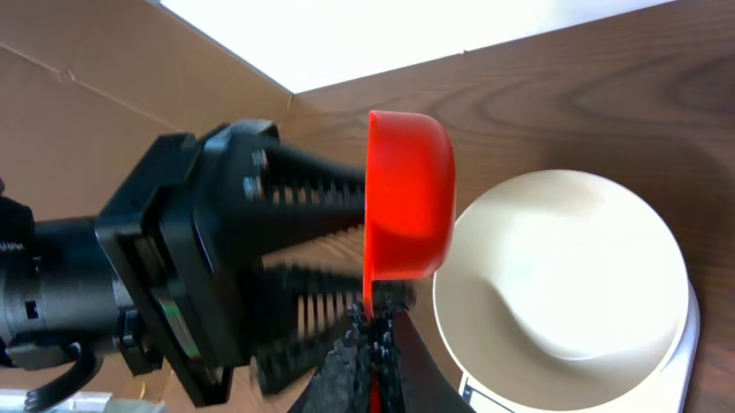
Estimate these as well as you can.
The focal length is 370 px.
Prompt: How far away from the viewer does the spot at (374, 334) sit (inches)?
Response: 3.3 inches.

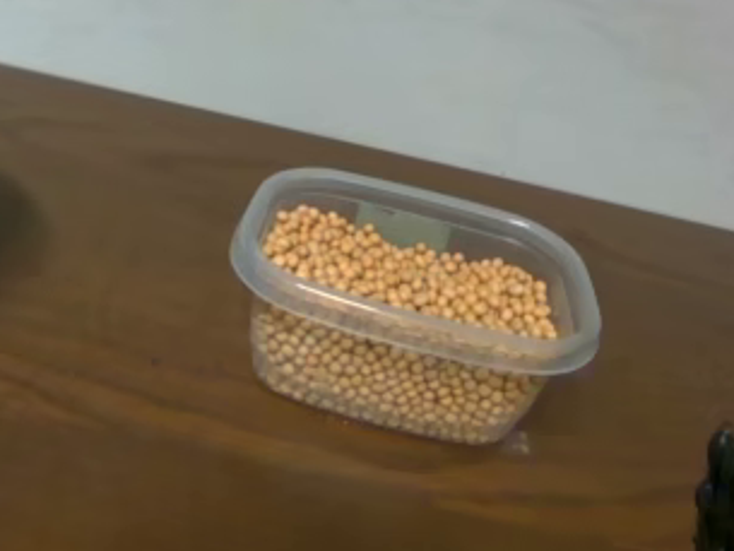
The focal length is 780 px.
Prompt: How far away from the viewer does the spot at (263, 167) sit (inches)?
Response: 21.4 inches.

